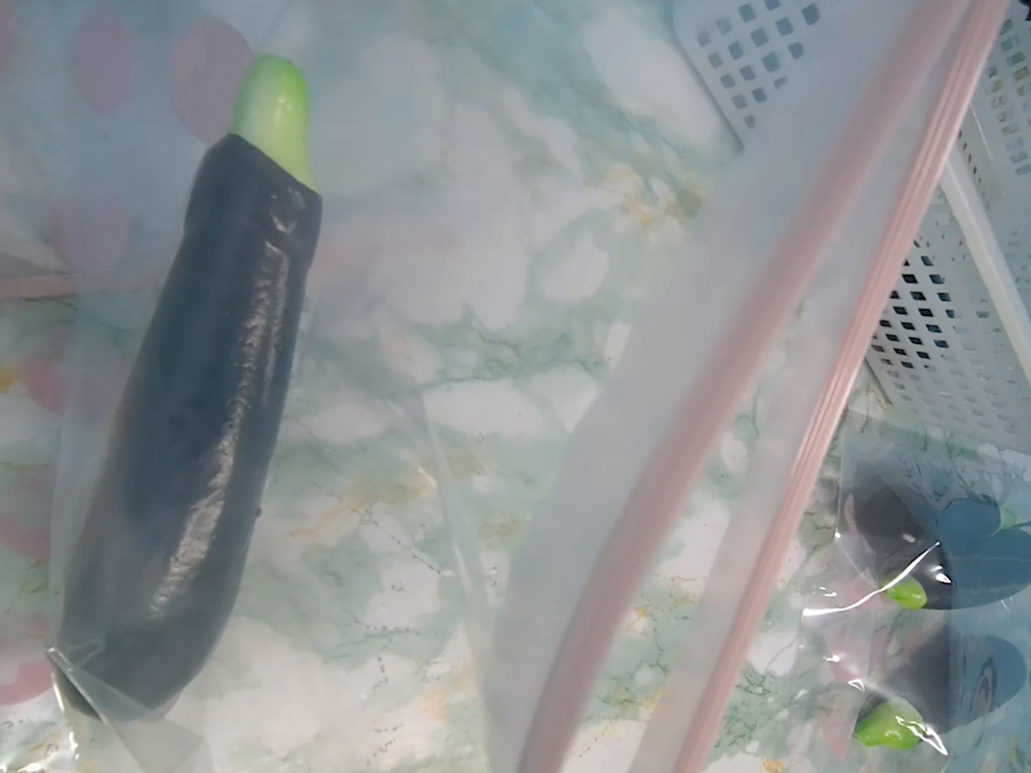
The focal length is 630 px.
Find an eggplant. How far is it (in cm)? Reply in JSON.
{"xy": [157, 561], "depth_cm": 16.2}
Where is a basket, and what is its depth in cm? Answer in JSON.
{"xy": [1022, 339], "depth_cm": 26.9}
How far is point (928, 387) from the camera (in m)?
0.35
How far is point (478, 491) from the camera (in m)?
0.26
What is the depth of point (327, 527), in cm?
23.2
